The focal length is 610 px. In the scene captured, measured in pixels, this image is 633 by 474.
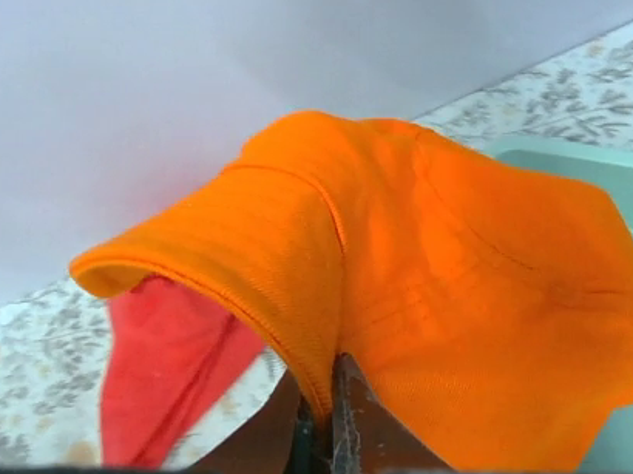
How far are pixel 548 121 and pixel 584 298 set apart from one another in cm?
43.7

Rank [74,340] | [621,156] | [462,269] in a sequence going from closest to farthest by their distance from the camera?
[462,269] → [621,156] → [74,340]

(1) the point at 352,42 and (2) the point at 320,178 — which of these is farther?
(1) the point at 352,42

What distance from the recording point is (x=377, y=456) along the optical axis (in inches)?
3.18

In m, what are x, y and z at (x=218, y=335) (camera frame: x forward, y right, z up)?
(0.623, -0.101, -0.103)

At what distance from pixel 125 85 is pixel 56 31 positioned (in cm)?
7.3

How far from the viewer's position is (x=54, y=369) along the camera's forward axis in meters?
0.730

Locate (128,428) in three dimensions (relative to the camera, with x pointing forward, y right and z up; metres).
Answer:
(0.625, -0.198, -0.202)

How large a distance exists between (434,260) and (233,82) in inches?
15.51

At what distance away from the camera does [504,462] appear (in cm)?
16.7

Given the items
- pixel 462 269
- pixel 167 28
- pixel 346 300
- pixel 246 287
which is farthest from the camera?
pixel 167 28

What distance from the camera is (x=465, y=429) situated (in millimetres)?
169

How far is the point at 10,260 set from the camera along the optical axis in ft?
2.321

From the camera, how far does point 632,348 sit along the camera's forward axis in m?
0.193

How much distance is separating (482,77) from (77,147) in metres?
0.398

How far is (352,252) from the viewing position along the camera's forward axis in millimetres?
166

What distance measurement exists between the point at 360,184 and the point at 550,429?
0.094 m

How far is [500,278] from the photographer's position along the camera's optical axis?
196 mm

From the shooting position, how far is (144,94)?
529mm

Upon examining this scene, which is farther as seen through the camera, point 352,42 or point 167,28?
point 352,42

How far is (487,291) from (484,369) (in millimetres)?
27

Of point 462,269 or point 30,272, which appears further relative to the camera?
point 30,272

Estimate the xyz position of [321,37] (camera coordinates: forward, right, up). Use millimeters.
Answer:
(520, 5, 166)
